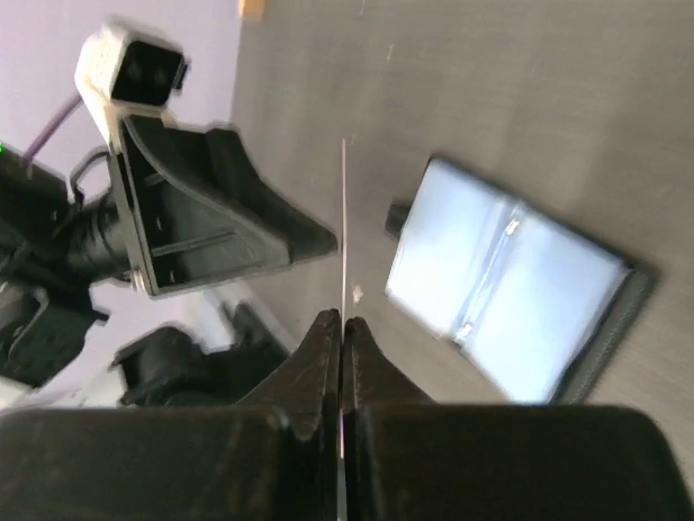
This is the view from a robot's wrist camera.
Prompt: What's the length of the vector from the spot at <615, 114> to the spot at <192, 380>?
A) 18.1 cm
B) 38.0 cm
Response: B

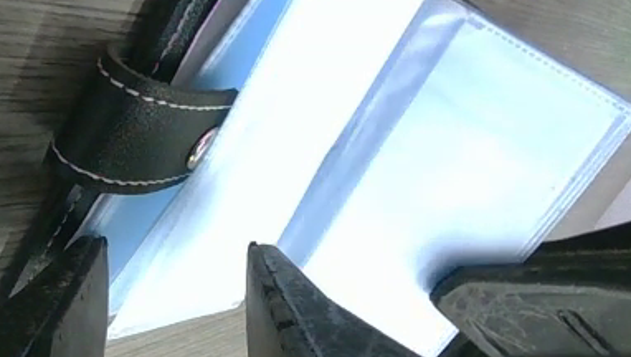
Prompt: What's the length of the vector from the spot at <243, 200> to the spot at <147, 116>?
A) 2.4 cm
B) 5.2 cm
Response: B

